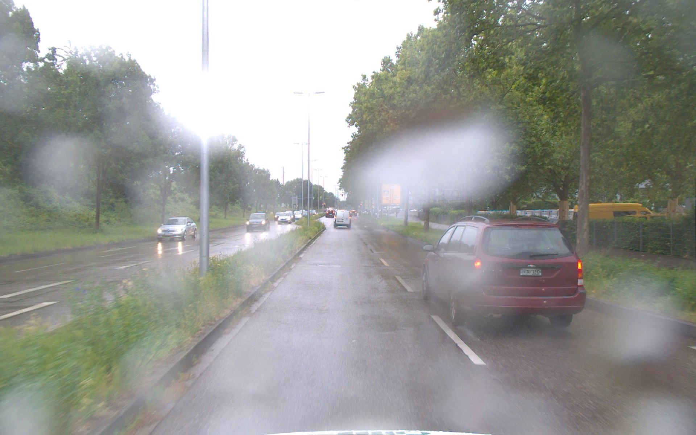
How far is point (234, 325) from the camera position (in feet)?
25.6

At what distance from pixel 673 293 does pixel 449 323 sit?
13.4 ft

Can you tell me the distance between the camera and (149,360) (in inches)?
190

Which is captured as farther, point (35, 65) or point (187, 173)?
point (187, 173)

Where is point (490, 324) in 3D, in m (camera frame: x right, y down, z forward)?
(1.69, 1.29, 7.20)

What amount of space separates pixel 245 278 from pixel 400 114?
1878 cm

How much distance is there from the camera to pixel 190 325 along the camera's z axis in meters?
6.53

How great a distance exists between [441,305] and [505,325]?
6.30 feet

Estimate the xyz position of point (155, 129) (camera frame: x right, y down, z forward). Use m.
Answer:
(-13.57, -5.47, 40.05)

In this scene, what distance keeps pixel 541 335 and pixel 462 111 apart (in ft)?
66.8

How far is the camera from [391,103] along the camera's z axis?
1127 inches

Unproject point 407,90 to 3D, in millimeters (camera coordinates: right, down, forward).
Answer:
(2513, -5469, 27139)

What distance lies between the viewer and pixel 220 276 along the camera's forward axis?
8.40 meters

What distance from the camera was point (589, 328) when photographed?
740 centimetres

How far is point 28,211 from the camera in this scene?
40.1 m

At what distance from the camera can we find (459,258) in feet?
24.2

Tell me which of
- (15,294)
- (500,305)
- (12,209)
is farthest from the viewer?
(12,209)

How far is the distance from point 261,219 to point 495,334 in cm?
4780

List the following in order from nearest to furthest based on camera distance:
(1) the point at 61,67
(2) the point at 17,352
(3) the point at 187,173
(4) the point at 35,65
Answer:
1. (2) the point at 17,352
2. (4) the point at 35,65
3. (1) the point at 61,67
4. (3) the point at 187,173

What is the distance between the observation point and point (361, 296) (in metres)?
10.9

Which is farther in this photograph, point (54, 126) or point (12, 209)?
point (12, 209)

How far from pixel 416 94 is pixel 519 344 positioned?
68.7ft

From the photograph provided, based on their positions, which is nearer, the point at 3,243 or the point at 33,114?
the point at 3,243
